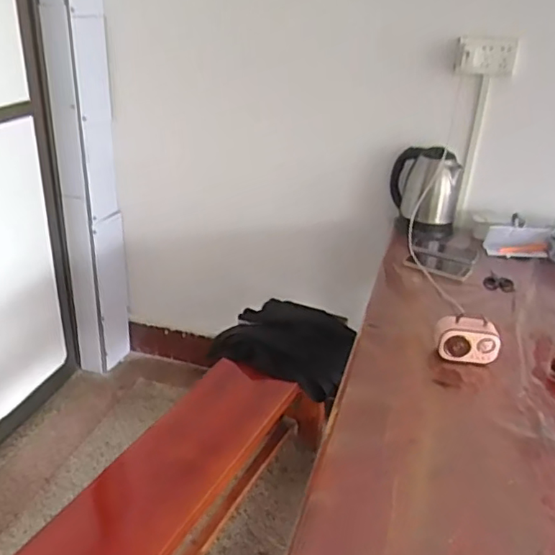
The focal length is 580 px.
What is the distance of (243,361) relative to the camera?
1.626 m

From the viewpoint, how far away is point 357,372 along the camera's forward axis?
1035 millimetres

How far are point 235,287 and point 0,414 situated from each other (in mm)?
923

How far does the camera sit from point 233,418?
4.629 feet

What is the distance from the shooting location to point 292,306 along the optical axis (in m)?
1.840

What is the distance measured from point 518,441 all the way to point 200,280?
148.4 centimetres

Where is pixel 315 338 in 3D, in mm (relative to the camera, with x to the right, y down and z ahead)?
(119, 191, 1794)

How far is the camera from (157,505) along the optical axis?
1.287m

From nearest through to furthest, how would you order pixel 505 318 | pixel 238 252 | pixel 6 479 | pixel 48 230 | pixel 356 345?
pixel 356 345
pixel 505 318
pixel 6 479
pixel 48 230
pixel 238 252

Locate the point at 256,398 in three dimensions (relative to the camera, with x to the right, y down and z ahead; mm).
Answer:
(-53, 302, 1427)

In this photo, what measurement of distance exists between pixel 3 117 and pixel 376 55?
1086mm

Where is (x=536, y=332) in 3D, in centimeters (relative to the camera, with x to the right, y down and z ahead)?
(55.4, 11.8, 125.9)

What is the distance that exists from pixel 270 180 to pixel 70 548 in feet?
4.167

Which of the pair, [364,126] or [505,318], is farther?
[364,126]

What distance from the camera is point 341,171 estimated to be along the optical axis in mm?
1811

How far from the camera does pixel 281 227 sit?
1994 mm

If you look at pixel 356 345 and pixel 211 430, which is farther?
pixel 211 430

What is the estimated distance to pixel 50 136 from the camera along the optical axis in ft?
6.038

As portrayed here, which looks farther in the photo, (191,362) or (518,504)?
(191,362)

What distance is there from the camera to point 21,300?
184.9 centimetres

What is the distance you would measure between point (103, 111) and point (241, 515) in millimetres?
1401

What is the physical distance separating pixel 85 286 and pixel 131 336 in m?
0.399

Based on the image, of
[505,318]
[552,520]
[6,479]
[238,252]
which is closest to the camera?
[552,520]
